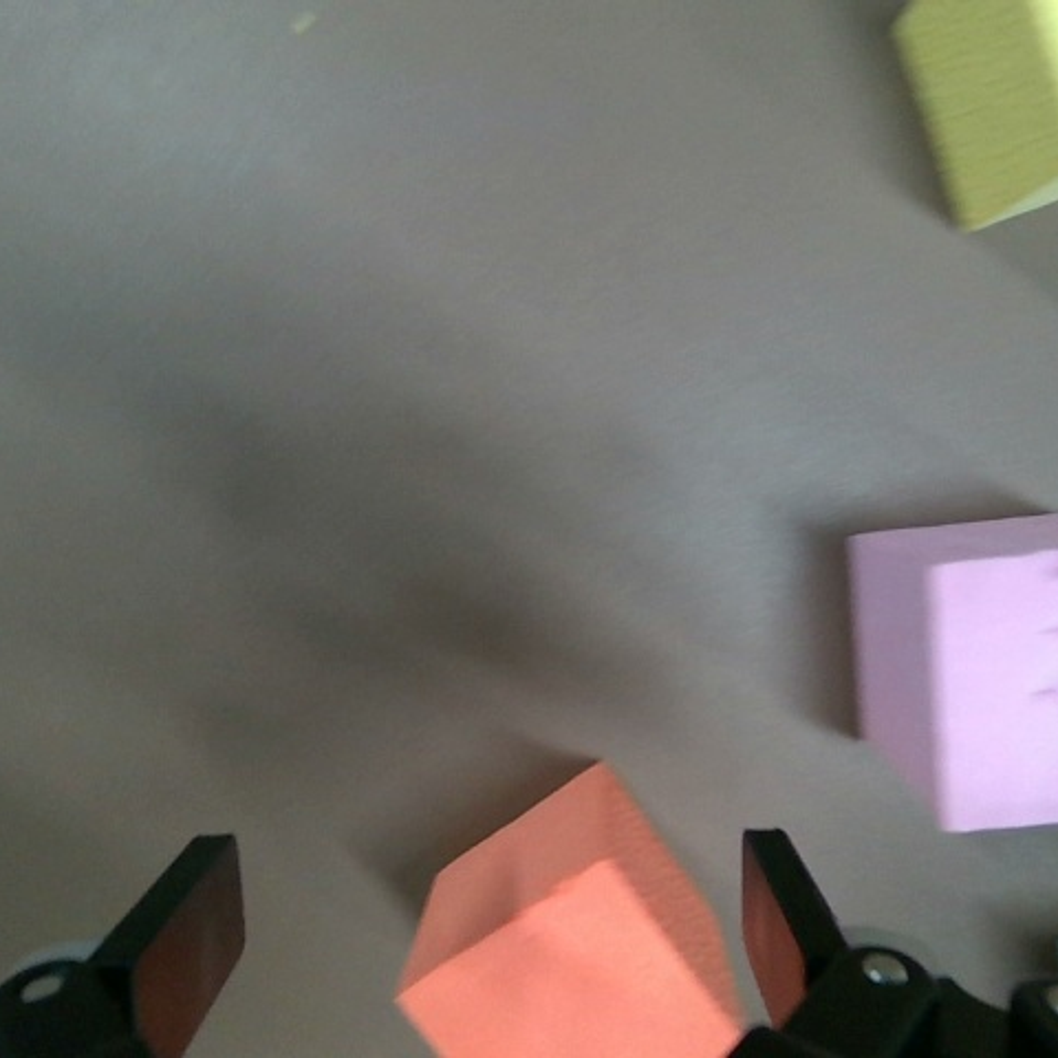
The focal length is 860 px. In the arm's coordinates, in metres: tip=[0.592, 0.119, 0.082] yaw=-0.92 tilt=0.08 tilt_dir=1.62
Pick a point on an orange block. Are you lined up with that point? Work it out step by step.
Orange block: at (571, 942)
Going straight down, the gripper lands at: (528, 715)
Offset right in the picture ≈ 0.013 m
Offset up in the picture ≈ -0.035 m
Picture right, in the arm's axes = (cos(yaw), sin(yaw)) = (cos(-0.92), sin(-0.92)) = (0.606, -0.796)
Picture up, in the arm's axes = (-sin(yaw), cos(yaw)) = (0.796, 0.606)
Move = offset right × picture right + offset up × picture up = 0.013 × (0.606, -0.796) + (-0.035) × (0.796, 0.606) = (-0.020, -0.032) m
Goal = tip + move = (0.592, 0.119) + (-0.020, -0.032) = (0.572, 0.087) m
Length of the move = √((-0.020)² + (-0.032)²) = 0.038 m
Lined up (within 0.02 m)? 0.038 ≥ 0.02, so no
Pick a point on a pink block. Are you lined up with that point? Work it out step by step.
Pink block: at (1041, 651)
Going straight down, the gripper lands at: (528, 715)
Offset right in the picture ≈ 0.119 m
Offset up in the picture ≈ 0.030 m
Picture right, in the arm's axes = (cos(yaw), sin(yaw)) = (cos(-0.92), sin(-0.92)) = (0.606, -0.796)
Picture up, in the arm's axes = (-sin(yaw), cos(yaw)) = (0.796, 0.606)
Move = offset right × picture right + offset up × picture up = 0.119 × (0.606, -0.796) + 0.030 × (0.796, 0.606) = (0.096, -0.077) m
Goal = tip + move = (0.592, 0.119) + (0.096, -0.077) = (0.688, 0.042) m
Length of the move = √(0.096² + (-0.077)²) = 0.123 m
Lined up (within 0.02 m)? 0.123 ≥ 0.02, so no
